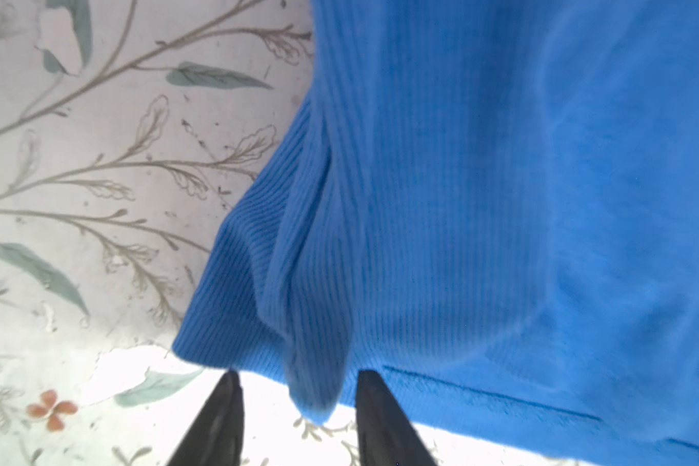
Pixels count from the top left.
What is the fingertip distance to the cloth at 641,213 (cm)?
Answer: 10.7
